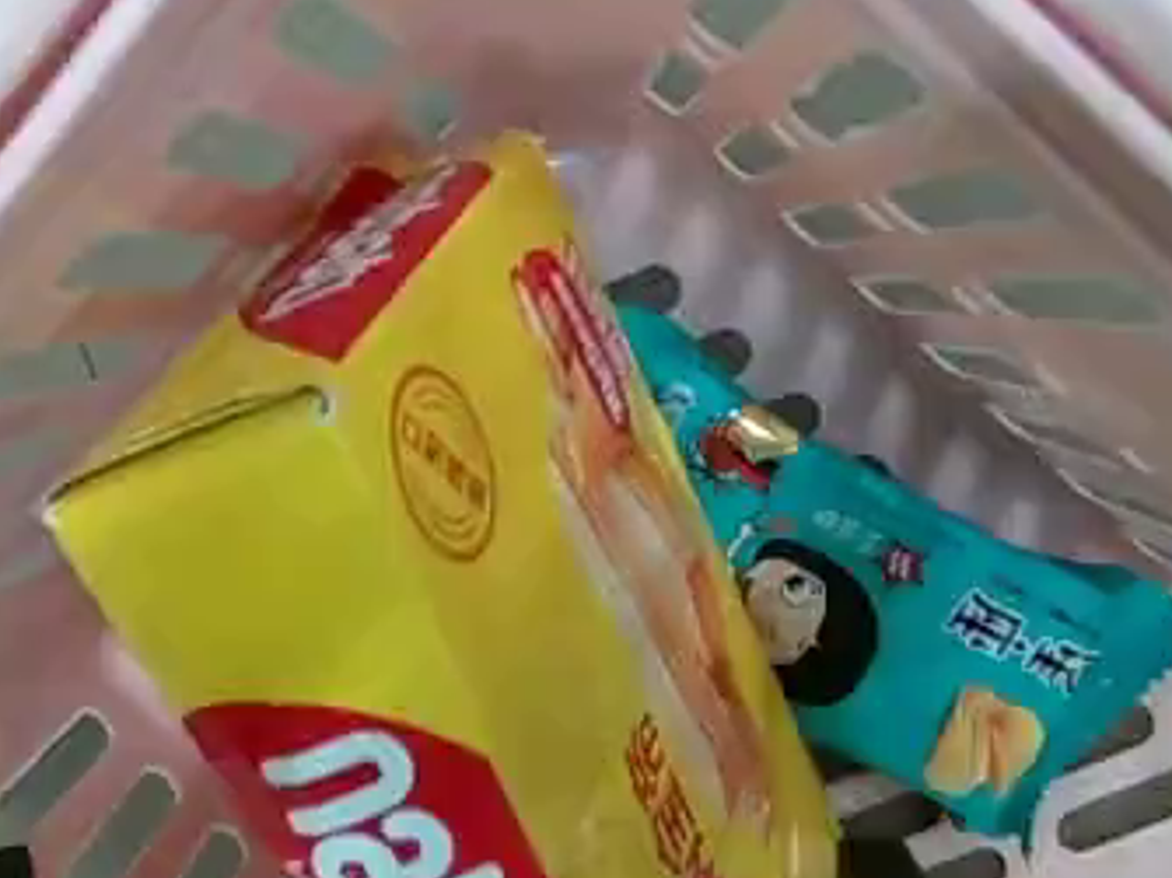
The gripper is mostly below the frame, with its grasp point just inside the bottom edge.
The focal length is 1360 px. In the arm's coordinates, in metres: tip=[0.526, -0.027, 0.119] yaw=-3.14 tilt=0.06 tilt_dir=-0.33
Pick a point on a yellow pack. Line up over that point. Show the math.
Yellow pack: at (397, 543)
Spot straight below the gripper: (447, 851)
Error right in the picture ≈ -0.003 m
Error up in the picture ≈ 0.039 m
Picture right, in the arm's axes = (cos(yaw), sin(yaw)) = (cos(-3.14), sin(-3.14)) = (-1.000, -0.002)
Picture up, in the arm's axes = (-sin(yaw), cos(yaw)) = (0.002, -1.000)
Move = error right · picture right + error up · picture up = -0.003 · (-1.000, -0.002) + 0.039 · (0.002, -1.000) = (0.003, -0.039) m
Goal = tip + move = (0.526, -0.027) + (0.003, -0.039) = (0.529, -0.066) m
Distance to move = √(0.003² + (-0.039)²) = 0.039 m
Lined up before moving (within 0.02 m)? 0.039 ≥ 0.02, so no
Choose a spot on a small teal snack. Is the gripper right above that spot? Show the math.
Small teal snack: at (956, 659)
Spot straight below the gripper: (447, 851)
Error right in the picture ≈ 0.078 m
Error up in the picture ≈ -0.001 m
Picture right, in the arm's axes = (cos(yaw), sin(yaw)) = (cos(-3.14), sin(-3.14)) = (-1.000, -0.002)
Picture up, in the arm's axes = (-sin(yaw), cos(yaw)) = (0.002, -1.000)
Move = error right · picture right + error up · picture up = 0.078 · (-1.000, -0.002) + (-0.001) · (0.002, -1.000) = (-0.078, 0.001) m
Goal = tip + move = (0.526, -0.027) + (-0.078, 0.001) = (0.448, -0.026) m
Distance to move = √((-0.078)² + 0.001²) = 0.078 m
Lined up (within 0.02 m)? 0.078 ≥ 0.02, so no
